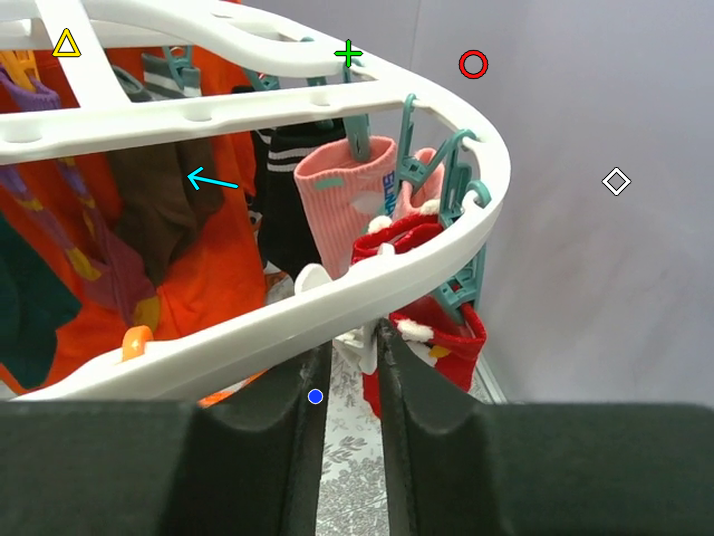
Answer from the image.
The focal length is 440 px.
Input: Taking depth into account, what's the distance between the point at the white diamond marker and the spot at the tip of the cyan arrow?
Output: 423 mm.
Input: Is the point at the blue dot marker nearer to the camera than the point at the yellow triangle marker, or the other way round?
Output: The point at the blue dot marker.
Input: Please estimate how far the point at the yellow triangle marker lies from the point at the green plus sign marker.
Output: 128 mm.
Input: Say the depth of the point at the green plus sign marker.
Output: 231 mm.
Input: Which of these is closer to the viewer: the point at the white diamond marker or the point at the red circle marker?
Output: The point at the white diamond marker.
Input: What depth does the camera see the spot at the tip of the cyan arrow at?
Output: 486 mm.
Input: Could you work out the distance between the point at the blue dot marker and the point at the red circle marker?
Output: 509 mm.
